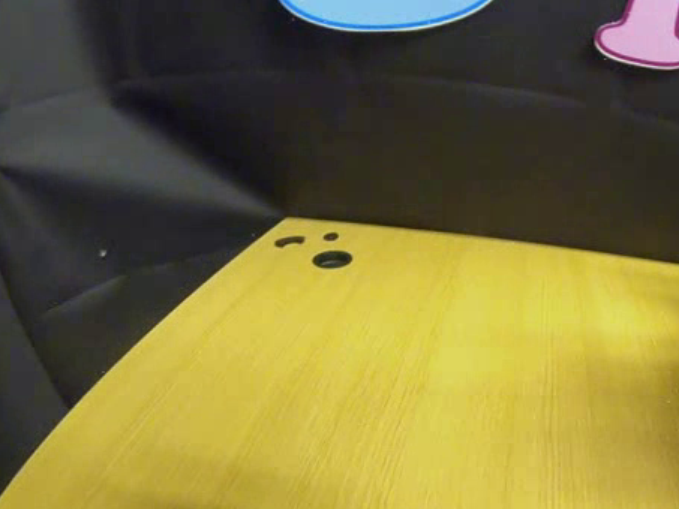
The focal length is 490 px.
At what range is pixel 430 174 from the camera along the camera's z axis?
0.660m

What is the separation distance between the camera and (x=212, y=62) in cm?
64.0

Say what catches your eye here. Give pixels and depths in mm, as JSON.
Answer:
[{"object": "desk", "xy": [490, 403], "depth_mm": 390}]

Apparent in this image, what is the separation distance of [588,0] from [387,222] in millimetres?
462

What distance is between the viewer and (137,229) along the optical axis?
751 mm

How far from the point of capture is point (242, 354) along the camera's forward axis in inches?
19.32

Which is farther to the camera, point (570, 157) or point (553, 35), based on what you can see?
point (570, 157)

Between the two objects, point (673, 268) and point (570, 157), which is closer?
point (570, 157)

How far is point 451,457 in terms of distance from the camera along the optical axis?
335mm

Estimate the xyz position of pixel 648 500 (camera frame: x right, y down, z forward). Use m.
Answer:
(0.218, 0.206, 0.254)

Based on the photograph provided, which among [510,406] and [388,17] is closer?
[510,406]

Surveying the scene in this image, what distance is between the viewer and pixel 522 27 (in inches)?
19.33

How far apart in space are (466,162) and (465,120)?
0.069m

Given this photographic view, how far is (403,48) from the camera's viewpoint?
1.829ft

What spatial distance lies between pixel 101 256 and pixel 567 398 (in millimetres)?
722

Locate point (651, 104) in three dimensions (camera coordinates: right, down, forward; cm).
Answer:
(35.9, -23.2, 47.7)

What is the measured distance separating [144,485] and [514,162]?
0.591m

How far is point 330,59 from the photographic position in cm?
59.5
